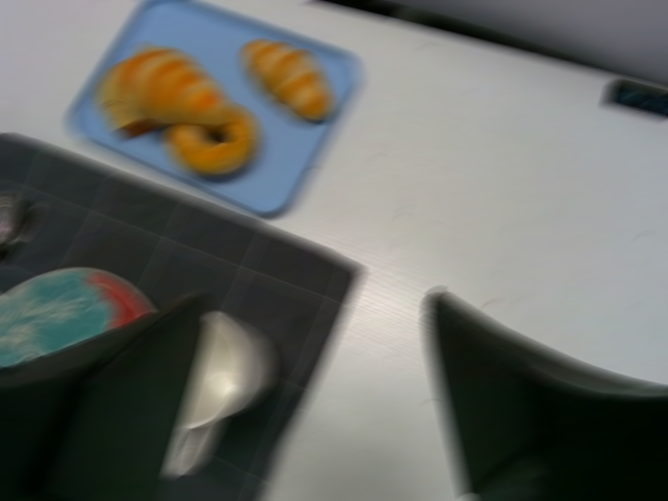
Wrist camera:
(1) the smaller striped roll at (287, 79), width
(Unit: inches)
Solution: 2.4 inches
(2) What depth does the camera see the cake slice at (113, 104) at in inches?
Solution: 18.4 inches
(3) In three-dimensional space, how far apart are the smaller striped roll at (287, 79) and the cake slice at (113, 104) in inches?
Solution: 8.1 inches
